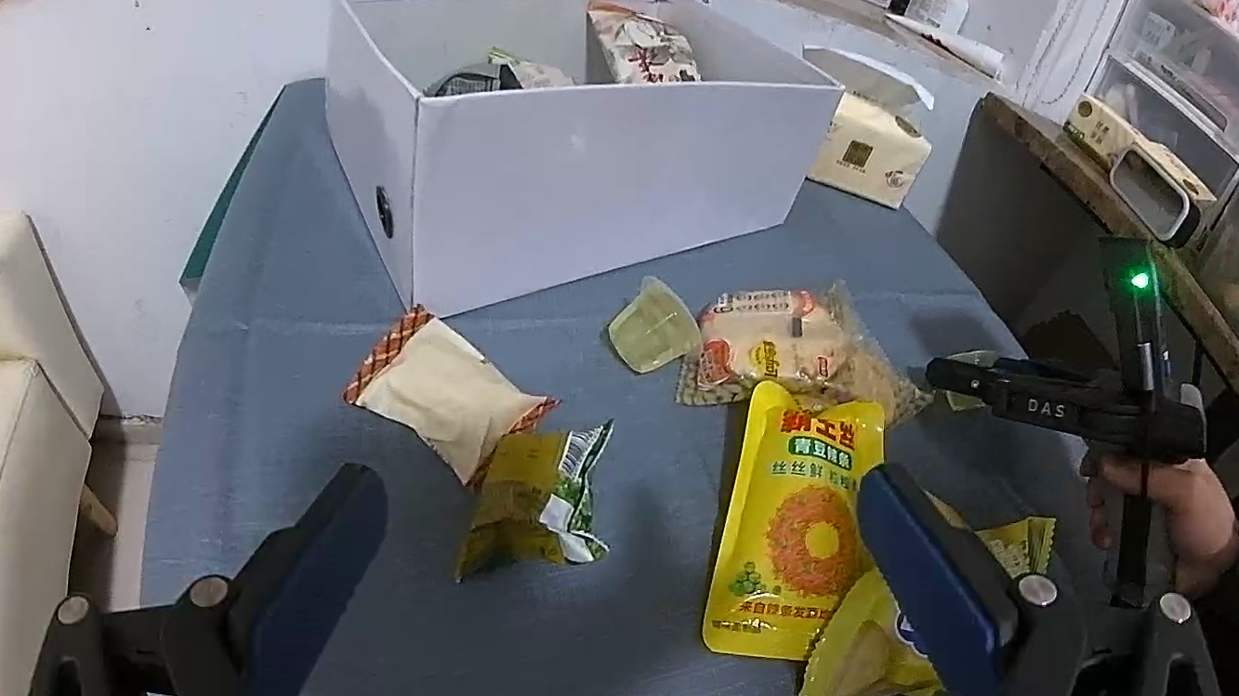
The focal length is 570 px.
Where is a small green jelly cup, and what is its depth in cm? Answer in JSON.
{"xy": [652, 329], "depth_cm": 27.1}
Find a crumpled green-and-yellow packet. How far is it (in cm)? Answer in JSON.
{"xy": [533, 501], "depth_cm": 18.0}
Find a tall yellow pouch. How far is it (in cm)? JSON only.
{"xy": [790, 515], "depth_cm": 21.4}
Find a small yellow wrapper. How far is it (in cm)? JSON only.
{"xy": [860, 659], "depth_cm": 16.4}
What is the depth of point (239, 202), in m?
0.29
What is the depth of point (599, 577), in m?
0.20
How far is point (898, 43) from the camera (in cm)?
57.3
